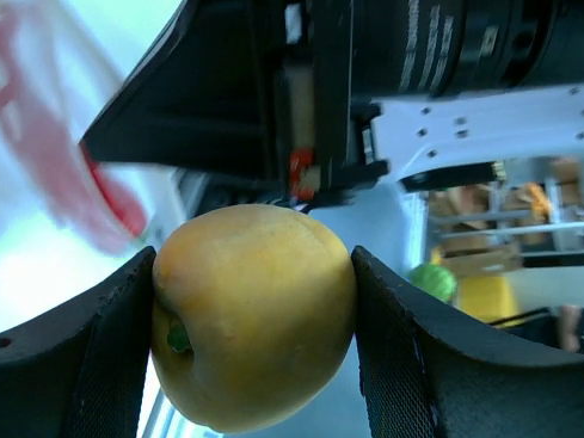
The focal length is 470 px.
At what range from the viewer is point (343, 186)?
369mm

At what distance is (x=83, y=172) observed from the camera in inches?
12.37

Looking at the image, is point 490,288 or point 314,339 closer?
point 314,339

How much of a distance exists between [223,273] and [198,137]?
0.07m

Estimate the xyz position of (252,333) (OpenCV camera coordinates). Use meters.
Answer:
(-0.009, 0.026, 0.107)

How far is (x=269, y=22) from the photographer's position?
12.9cm

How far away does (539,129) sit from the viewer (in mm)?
351

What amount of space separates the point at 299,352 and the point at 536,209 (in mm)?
4229

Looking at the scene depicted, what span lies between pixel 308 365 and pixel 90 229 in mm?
249

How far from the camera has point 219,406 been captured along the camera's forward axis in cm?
11.3

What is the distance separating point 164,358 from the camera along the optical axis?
118mm

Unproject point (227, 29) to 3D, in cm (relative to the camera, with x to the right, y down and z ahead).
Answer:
(-2.0, -5.8, 13.7)

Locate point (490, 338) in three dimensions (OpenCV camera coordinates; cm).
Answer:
(3.4, 2.1, 8.3)

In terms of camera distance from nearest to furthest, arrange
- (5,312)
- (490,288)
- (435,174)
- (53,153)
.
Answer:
(5,312) < (53,153) < (435,174) < (490,288)

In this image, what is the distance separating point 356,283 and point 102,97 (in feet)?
0.92

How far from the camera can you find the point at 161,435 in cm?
34.9

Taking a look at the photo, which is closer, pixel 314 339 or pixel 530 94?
pixel 314 339

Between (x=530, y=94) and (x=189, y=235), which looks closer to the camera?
(x=189, y=235)

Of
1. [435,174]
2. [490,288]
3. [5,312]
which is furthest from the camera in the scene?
[490,288]

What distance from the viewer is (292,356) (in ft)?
0.37

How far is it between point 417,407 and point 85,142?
0.15 m

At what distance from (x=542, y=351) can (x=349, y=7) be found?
89 mm

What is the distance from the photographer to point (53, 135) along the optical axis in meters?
0.30
